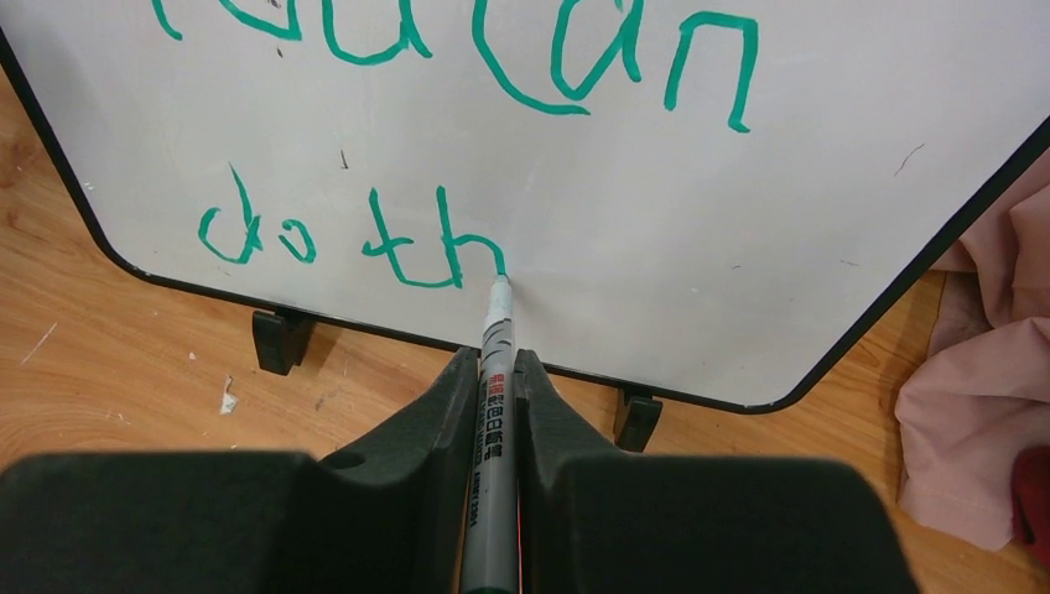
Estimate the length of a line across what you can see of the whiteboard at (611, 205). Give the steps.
Physical size ≈ 30.0 cm
Opposite edges: (84, 205), (962, 205)
Size in the image = 962 − 84 = 878 px
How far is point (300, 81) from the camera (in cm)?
15.7
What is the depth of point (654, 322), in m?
0.196
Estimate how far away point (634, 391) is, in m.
0.226
